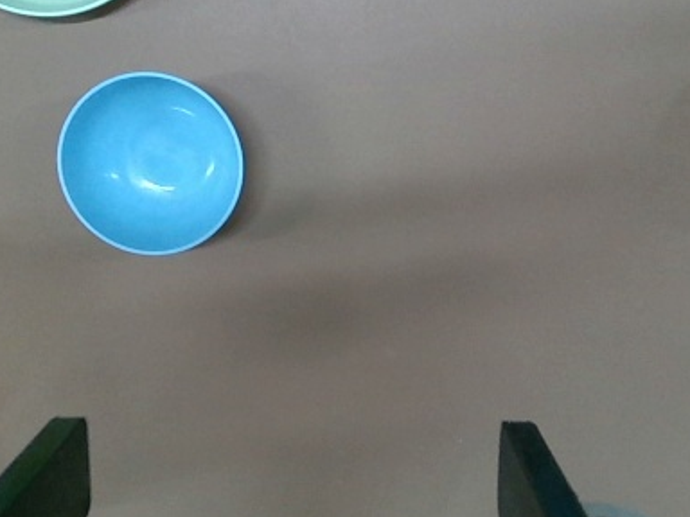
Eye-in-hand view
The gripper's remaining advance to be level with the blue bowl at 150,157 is 39 cm.
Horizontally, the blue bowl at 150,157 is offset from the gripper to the left.
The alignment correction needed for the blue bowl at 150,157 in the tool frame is 14 cm to the left and 4 cm up.
